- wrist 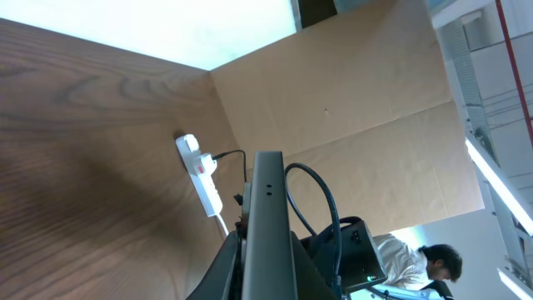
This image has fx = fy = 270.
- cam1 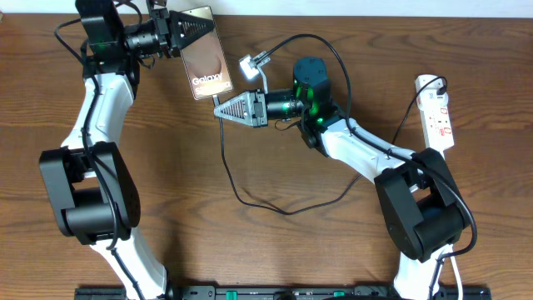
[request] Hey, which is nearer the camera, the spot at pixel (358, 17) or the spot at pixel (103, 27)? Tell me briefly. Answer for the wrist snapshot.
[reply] Closer: the spot at pixel (103, 27)
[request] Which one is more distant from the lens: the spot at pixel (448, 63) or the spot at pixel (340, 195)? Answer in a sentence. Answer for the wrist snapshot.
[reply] The spot at pixel (448, 63) is the farther one.
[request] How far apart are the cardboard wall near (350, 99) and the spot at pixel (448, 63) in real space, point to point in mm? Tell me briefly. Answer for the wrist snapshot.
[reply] Close to 2936 mm.
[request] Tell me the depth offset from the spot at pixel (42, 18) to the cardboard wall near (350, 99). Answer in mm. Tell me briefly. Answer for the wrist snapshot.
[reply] About 583 mm further away.
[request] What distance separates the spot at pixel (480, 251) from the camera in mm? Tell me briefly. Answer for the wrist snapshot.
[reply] 3455 mm, roughly.
